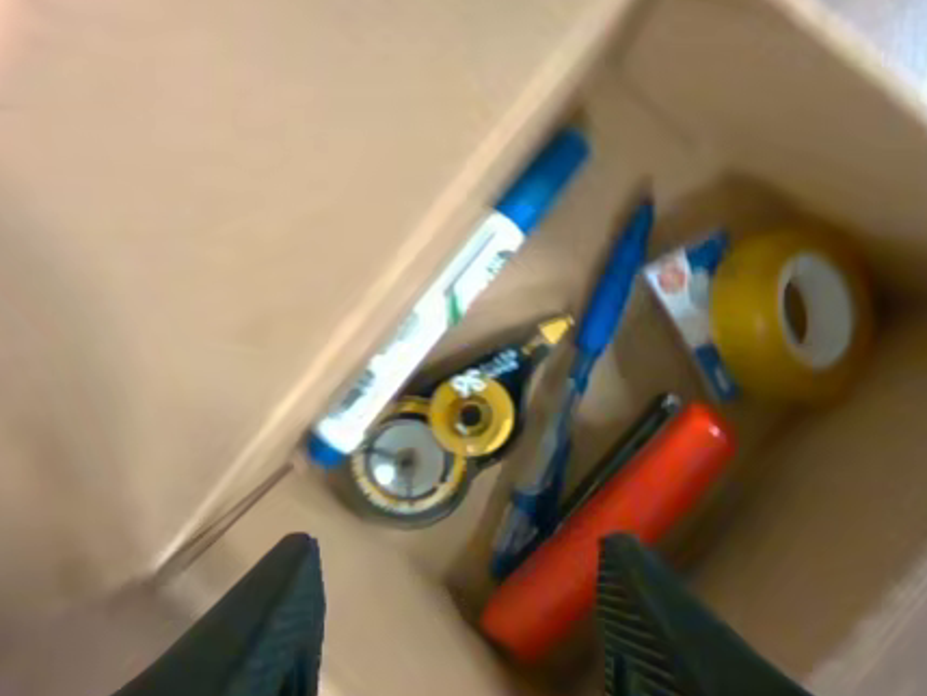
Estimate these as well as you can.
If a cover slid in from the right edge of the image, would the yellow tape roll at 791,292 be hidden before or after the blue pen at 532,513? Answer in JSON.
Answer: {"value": "before"}
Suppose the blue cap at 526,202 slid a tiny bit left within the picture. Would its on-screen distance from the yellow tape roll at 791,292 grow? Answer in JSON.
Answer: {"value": "yes"}
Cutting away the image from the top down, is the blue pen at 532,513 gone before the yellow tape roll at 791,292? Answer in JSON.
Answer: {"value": "no"}
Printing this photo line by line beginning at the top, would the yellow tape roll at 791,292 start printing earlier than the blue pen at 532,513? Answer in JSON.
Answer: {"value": "yes"}
